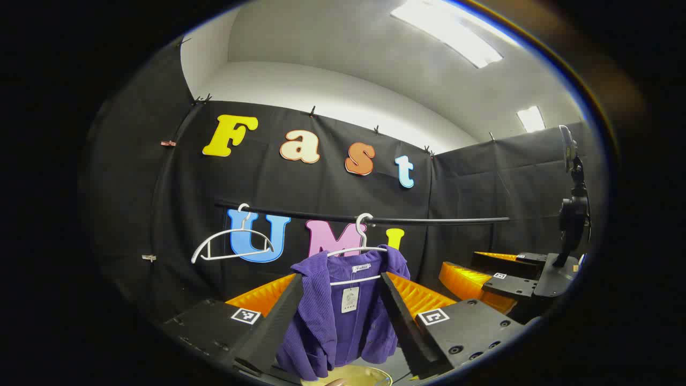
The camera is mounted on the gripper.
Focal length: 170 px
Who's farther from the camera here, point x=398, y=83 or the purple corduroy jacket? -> Point x=398, y=83
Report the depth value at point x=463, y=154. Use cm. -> Roughly 93.9 cm
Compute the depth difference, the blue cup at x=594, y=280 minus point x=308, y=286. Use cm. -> Not visible
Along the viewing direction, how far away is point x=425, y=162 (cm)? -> Roughly 123.7 cm
